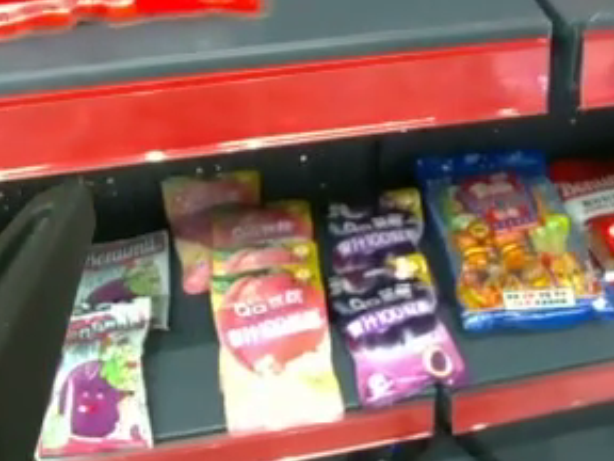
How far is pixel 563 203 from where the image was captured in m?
0.81

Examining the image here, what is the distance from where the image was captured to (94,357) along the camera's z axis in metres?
0.68

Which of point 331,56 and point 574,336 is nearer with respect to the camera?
point 331,56

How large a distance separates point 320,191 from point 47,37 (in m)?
0.50

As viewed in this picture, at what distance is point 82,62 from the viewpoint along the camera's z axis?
1.127 feet

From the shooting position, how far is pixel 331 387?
677mm

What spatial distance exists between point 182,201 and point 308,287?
19.3cm

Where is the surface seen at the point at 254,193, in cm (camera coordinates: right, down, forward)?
(-6.1, -4.2, 81.8)

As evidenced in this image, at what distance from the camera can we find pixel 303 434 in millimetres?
668

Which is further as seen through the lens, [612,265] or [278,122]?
[612,265]

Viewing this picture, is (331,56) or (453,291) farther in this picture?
(453,291)

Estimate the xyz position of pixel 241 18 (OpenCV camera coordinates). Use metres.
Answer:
(-0.034, -0.112, 0.371)

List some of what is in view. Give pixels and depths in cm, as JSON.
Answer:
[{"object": "snack packets", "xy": [337, 304], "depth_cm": 73.5}]

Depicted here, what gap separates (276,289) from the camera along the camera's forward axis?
27.95 inches

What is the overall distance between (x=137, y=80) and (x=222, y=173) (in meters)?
0.47

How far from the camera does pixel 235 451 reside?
0.66 metres

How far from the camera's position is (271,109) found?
0.35 m

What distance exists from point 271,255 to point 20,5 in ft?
1.40
